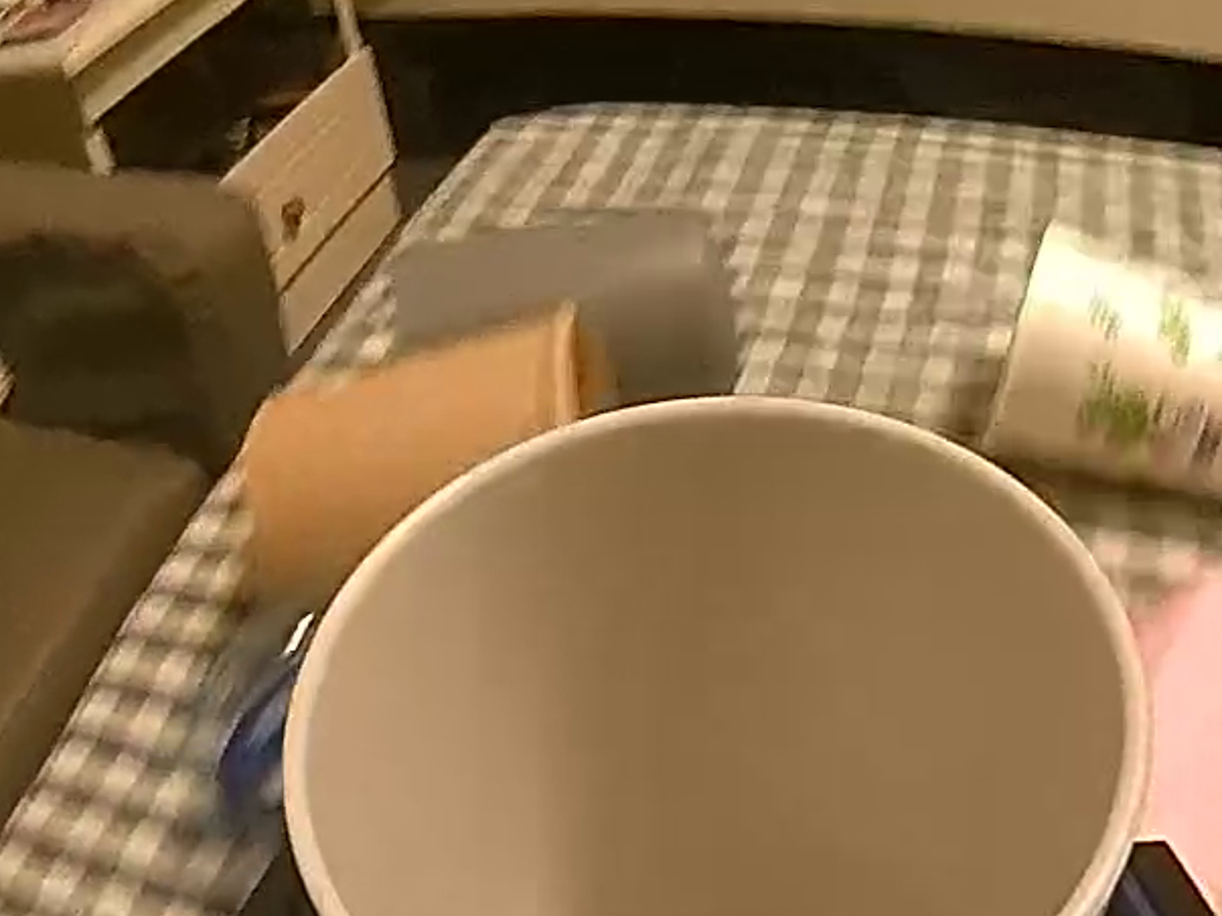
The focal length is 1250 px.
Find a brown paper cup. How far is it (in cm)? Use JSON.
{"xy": [335, 454], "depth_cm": 29.8}
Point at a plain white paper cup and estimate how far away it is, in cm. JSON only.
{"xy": [718, 748], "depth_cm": 13.9}
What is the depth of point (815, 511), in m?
0.12
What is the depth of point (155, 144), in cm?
113.1
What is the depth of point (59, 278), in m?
0.70
